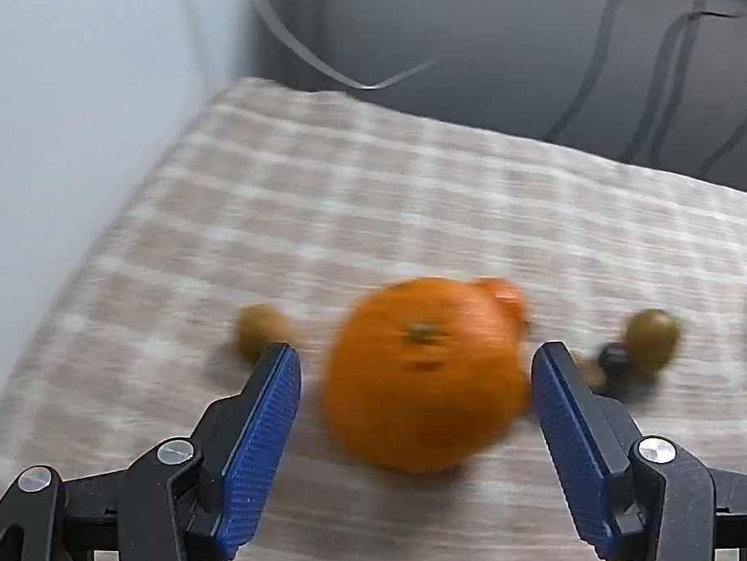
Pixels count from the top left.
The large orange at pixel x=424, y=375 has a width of 2.8 inches.
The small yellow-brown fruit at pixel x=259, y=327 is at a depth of 7.7 inches.
